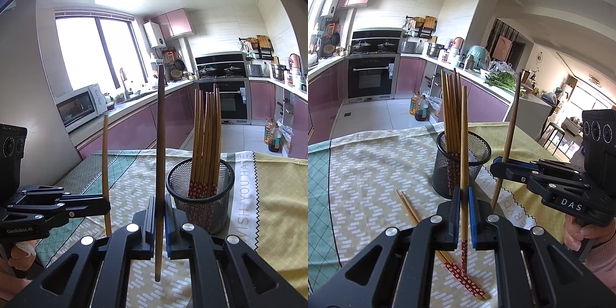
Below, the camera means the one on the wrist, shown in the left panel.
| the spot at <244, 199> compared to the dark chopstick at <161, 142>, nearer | The dark chopstick at <161, 142> |
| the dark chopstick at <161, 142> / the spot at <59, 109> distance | 35.5 inches |
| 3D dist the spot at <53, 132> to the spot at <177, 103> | 56.2 inches |
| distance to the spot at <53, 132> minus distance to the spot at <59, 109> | -10.4 inches |
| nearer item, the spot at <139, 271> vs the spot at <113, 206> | The spot at <139, 271> |
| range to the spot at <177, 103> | 64.0 inches |
